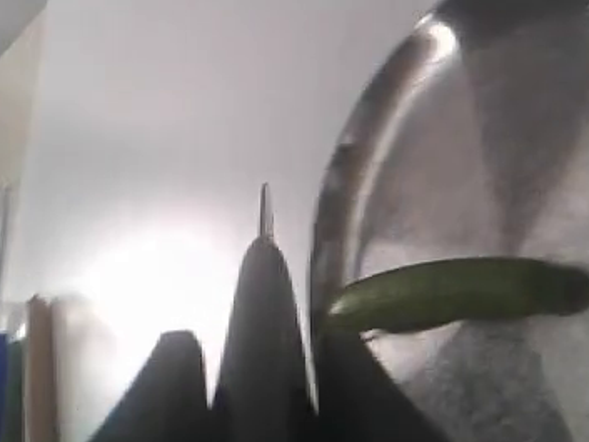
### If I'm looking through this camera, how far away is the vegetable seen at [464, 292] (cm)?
34.3 cm

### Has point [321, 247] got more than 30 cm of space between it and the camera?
Yes

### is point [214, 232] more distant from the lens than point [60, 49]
No

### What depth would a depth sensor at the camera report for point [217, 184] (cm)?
61.5 cm

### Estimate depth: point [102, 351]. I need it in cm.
74.0 cm

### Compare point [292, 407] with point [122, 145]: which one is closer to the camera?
Point [292, 407]

